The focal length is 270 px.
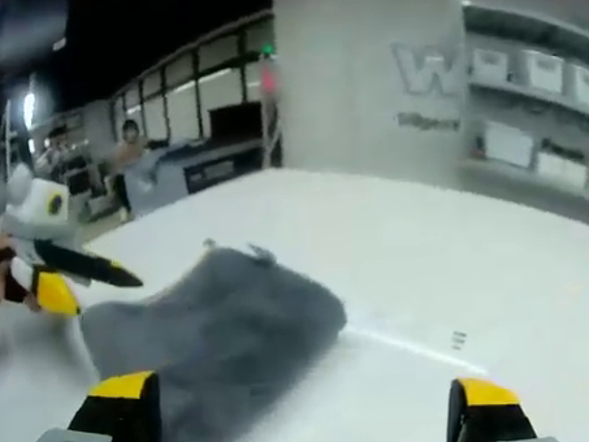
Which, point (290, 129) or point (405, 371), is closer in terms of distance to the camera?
point (405, 371)

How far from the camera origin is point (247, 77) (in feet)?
11.22

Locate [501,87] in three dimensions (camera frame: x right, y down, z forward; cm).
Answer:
(129.9, -90.9, 124.1)

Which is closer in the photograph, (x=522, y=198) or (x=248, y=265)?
(x=248, y=265)

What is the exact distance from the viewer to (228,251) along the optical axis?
26.9 cm

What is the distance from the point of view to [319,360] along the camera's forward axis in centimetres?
21.4

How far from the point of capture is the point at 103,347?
6.02 inches

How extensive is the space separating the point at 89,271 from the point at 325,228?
1.233 feet

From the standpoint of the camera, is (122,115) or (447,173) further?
(122,115)

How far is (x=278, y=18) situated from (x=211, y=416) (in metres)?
3.13

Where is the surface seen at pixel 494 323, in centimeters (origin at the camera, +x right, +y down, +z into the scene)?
(21.6, 10.2, 22.3)

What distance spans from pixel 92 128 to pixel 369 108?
5295 millimetres

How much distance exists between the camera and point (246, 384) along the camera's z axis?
0.15 m

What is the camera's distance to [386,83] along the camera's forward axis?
2.17 meters

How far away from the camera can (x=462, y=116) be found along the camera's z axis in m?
1.92

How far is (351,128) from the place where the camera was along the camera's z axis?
2.48m

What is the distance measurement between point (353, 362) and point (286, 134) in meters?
2.81
